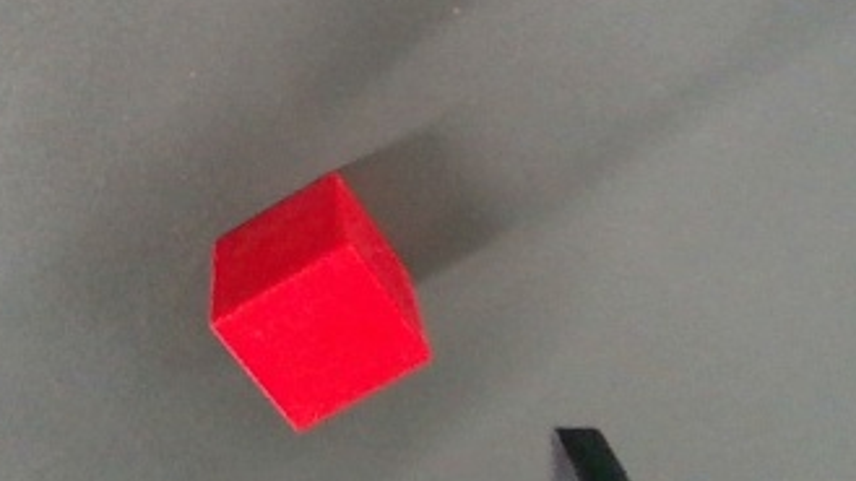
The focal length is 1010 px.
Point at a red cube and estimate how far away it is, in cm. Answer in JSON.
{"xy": [313, 300], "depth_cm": 21.0}
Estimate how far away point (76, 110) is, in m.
0.233
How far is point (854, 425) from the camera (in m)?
0.281
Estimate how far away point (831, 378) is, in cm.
27.5
